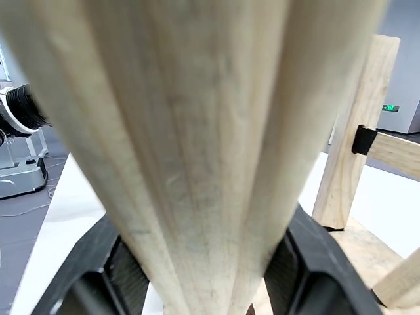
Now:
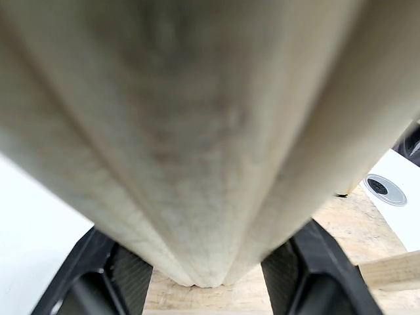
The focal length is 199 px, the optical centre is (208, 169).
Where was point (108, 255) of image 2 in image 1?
on the gripper
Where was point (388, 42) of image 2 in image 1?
out of view
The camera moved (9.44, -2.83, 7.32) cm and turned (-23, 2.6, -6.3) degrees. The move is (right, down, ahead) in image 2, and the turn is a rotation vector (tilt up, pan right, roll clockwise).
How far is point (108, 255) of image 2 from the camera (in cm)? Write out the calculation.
In image 1: it moves with the camera, so can't triangulate
Estimated depth: about 5.8 cm
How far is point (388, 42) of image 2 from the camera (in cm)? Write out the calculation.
In image 1: out of view, so can't triangulate
Estimated depth: about 3.0 cm
